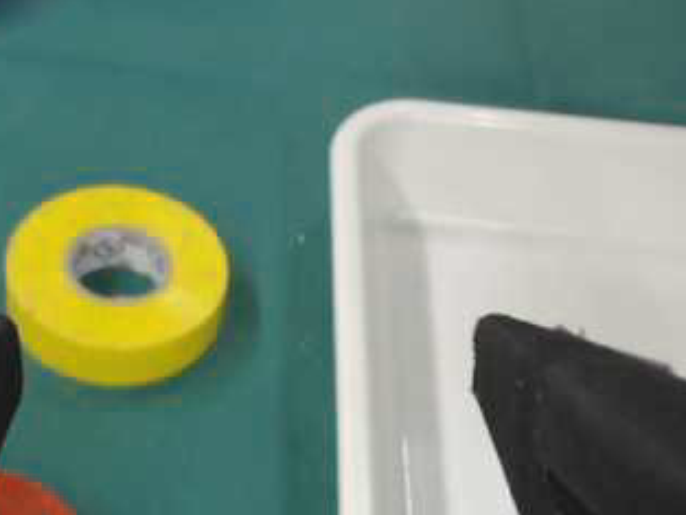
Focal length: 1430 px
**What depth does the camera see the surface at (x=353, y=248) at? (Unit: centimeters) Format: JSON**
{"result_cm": 44.8}

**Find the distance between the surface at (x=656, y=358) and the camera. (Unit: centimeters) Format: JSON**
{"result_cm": 49.1}

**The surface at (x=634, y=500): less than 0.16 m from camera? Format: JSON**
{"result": true}

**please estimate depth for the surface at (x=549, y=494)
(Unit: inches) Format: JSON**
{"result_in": 5.3}

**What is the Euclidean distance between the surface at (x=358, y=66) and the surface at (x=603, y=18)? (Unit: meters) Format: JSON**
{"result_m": 0.123}

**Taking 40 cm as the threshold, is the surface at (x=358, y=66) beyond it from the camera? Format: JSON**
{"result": true}

